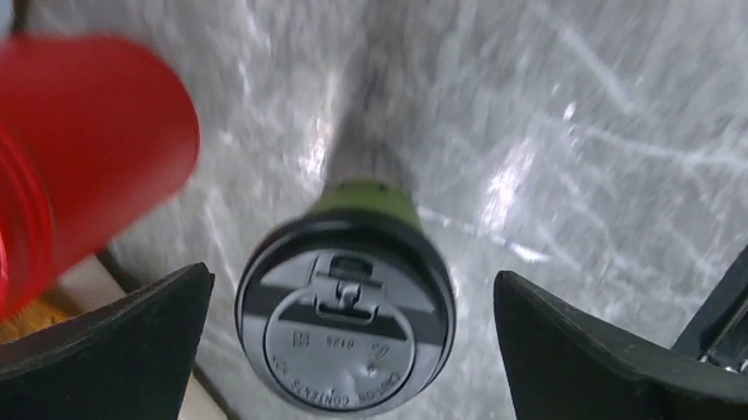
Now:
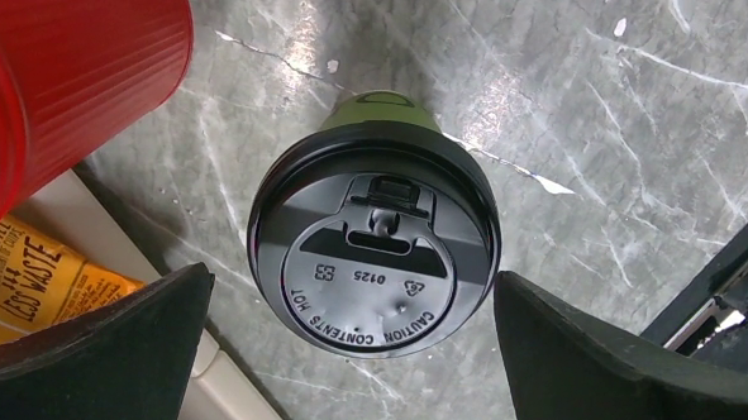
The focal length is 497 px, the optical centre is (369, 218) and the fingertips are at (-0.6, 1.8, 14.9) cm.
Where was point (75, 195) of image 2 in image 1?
[98, 279]
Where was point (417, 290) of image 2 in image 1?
[383, 353]
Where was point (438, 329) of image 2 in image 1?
[406, 388]
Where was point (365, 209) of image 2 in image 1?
[330, 283]
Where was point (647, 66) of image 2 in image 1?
[598, 142]
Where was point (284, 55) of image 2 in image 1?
[277, 150]
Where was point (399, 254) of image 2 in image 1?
[363, 322]
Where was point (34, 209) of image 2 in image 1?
[62, 292]
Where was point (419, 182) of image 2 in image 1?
[373, 259]
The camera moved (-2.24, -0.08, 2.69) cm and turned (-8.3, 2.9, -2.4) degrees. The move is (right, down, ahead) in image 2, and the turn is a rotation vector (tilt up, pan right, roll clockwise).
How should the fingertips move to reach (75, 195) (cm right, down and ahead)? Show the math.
Same point in image 1: (98, 279)
Lens distortion: small, but the point shifts too little to triangulate reliably
Estimated depth ≈ 27.2 cm
Right of the camera ≈ -16.3 cm
Down from the camera ≈ -1.3 cm
From the fingertips = (right, down, depth) - fingertips = (-16.3, -1.3, 27.2) - (-0.6, 1.8, 14.9) = (-15.7, -3.1, 12.3) cm
Would closing now pinch that exact spot? no
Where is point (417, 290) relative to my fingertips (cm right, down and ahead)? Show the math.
Same point in image 1: (383, 353)
Lens distortion: small
With the camera's turn undone = (383, 353) rotated by (8.3, -2.9, 2.4) degrees = (354, 278)
Shift in x = 354 - 417 = -63 px
Pixels from centre = 354 - 369 = -15 px
Depth = (focal length × move right - pixels from centre × move ahead) / shift = (497 × (-2.24) - (-15) × 2.69) / (-63) = (-1113.28 - (-40.35)) / (-63) = -1072.93 / (-63) = 17.0 cm
Right of the camera = (x - centre x) × depth / focal length = (417 - 369) × 17.0 / 497 = 1.6 cm
Down from the camera = (y - centre y) × depth / focal length = (290 - 218) × 17.0 / 497 = 2.5 cm
From the fingertips = (right, down, depth) - fingertips = (1.6, 2.5, 17.0) - (-0.6, 1.8, 14.9) = (2.2, 0.7, 2.1) cm
Would closing now pinch that exact spot? no
